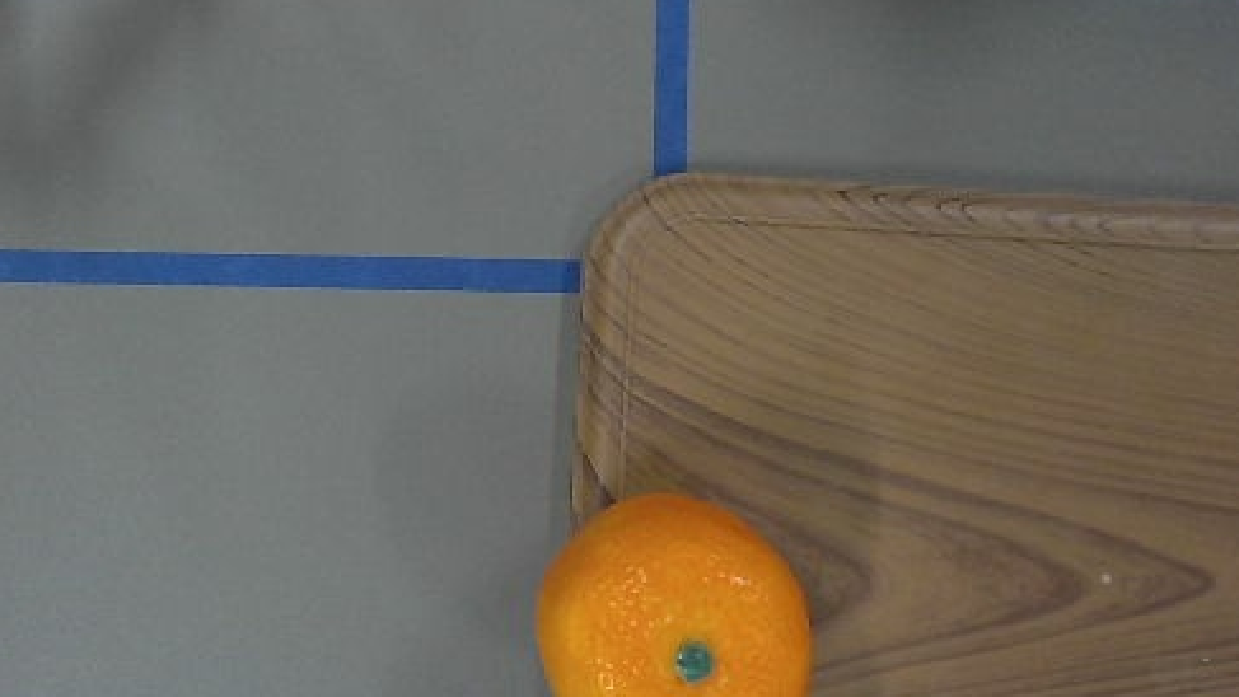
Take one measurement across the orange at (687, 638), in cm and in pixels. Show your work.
Real size ≈ 6.7 cm
Edges: (540, 638), (812, 638)
Apparent size = 812 - 540 = 272 px
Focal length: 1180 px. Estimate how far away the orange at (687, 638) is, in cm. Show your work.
Distance from the camera = focal length * real size / apparent size = 1180 * 6.7 / 272 = 29.1 cm
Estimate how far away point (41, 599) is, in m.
0.36
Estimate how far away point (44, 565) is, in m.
0.36
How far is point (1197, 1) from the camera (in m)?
0.35
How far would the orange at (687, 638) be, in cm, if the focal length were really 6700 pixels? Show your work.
Distance from the camera = focal length * real size / apparent size = 6700 * 6.7 / 272 = 165.0 cm
